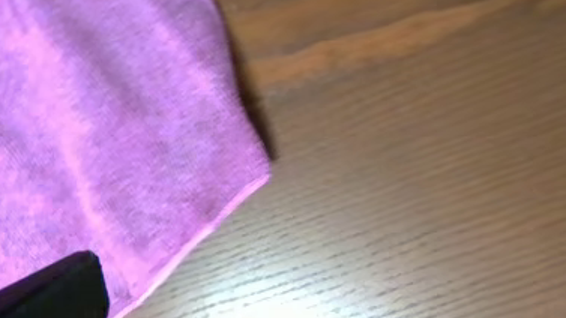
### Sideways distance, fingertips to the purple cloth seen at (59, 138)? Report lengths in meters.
left: 0.142

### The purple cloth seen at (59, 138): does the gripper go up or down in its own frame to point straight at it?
down

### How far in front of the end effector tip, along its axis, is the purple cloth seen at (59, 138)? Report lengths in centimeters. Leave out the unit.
14.7

